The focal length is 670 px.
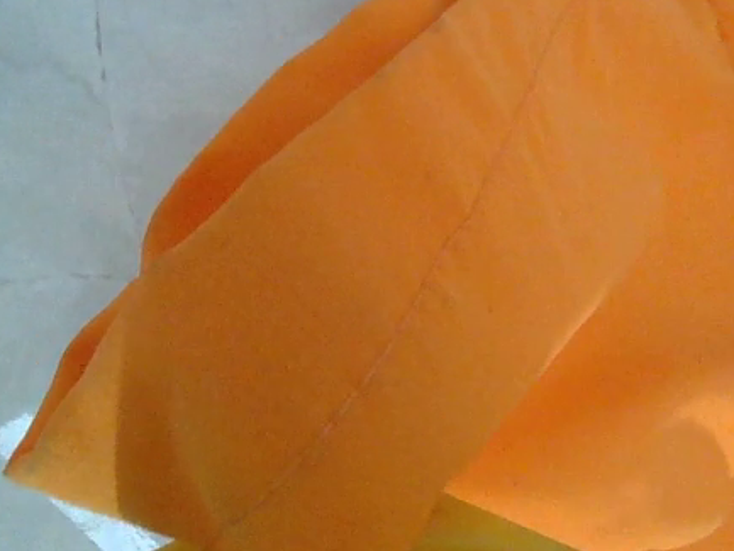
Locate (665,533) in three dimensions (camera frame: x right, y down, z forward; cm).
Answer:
(9.8, 8.4, 22.0)

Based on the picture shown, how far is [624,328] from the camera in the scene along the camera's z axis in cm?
22.1

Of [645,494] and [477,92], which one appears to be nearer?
[477,92]

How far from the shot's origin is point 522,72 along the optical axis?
0.637 ft

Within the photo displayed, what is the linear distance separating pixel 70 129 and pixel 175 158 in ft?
0.100

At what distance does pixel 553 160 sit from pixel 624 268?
0.166 ft

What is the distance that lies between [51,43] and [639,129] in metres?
0.187

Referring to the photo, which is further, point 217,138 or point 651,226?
point 651,226

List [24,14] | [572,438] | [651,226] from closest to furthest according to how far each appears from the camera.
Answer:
1. [24,14]
2. [572,438]
3. [651,226]

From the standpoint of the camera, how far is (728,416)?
0.225 m

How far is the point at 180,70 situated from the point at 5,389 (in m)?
0.108

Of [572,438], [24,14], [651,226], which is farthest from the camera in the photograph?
[651,226]

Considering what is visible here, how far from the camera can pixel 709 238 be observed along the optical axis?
0.240 meters

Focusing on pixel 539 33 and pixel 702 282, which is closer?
pixel 539 33

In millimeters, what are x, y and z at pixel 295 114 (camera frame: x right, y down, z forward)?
(-20, -45, 186)

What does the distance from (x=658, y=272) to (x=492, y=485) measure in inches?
3.82

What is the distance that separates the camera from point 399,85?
0.537ft

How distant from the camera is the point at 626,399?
0.691ft

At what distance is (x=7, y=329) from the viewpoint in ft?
0.636

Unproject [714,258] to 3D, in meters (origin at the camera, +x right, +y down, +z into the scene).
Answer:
(0.125, -0.006, 0.240)

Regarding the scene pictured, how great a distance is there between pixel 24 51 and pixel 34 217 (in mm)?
47

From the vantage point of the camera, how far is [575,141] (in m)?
0.204

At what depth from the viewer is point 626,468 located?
20.8 cm
